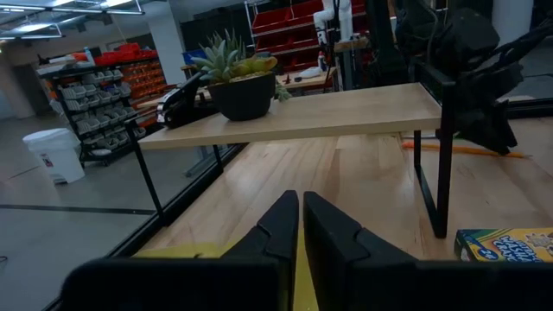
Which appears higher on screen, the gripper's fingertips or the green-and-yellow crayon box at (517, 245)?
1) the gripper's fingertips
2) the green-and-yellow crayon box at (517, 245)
1
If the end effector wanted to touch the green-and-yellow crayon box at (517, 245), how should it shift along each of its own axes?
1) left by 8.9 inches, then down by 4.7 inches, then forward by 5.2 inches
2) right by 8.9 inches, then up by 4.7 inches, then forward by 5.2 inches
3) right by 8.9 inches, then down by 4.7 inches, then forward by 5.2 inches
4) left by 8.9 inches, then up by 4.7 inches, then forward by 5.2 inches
3
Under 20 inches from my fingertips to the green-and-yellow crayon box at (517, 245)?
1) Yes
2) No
1
